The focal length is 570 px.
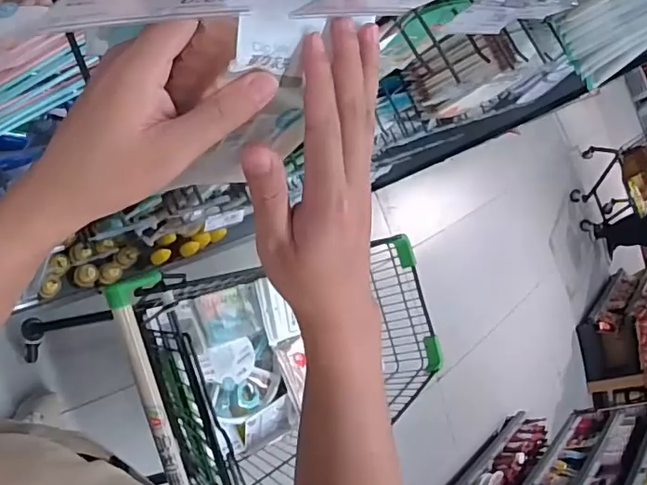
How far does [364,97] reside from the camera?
318 mm

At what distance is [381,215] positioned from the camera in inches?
106.23

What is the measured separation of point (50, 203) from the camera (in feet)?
0.881

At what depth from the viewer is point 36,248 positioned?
281 millimetres

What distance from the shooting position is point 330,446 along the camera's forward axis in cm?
39.0

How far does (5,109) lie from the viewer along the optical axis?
21.43 inches

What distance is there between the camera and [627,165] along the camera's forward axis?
428.3cm

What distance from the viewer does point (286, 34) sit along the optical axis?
0.274m

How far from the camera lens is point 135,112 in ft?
0.839

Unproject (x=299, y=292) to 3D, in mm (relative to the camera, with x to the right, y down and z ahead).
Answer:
(-13, 29, 331)
